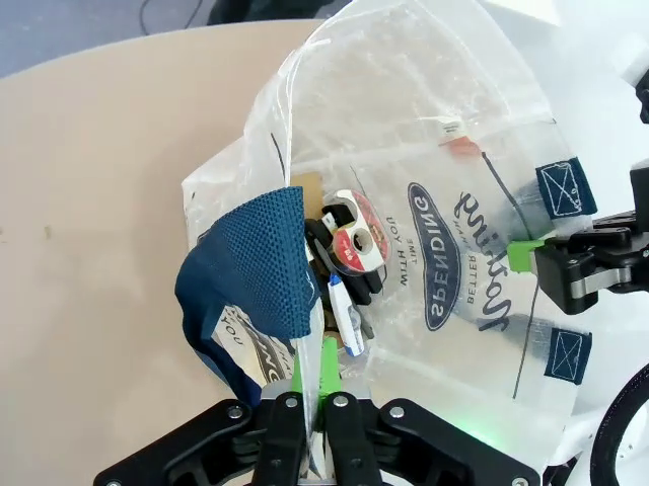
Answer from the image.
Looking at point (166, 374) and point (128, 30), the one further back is point (128, 30).
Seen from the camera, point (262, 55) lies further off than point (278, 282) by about 11.6 inches.
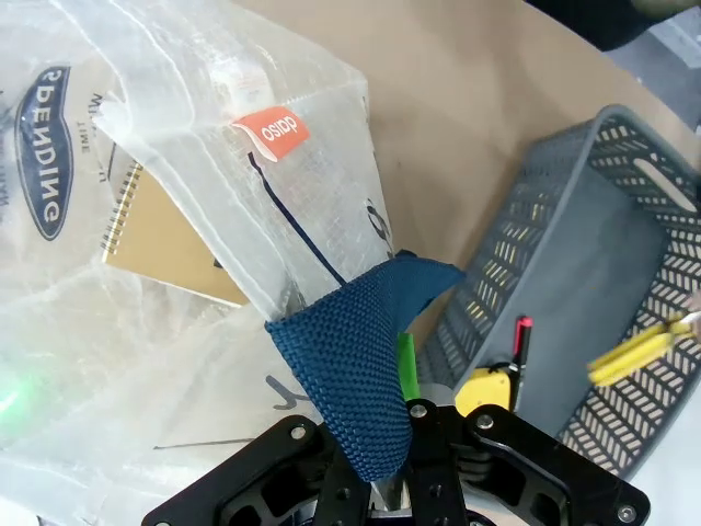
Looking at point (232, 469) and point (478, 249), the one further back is point (478, 249).
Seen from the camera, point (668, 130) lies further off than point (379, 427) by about 8.3 inches.
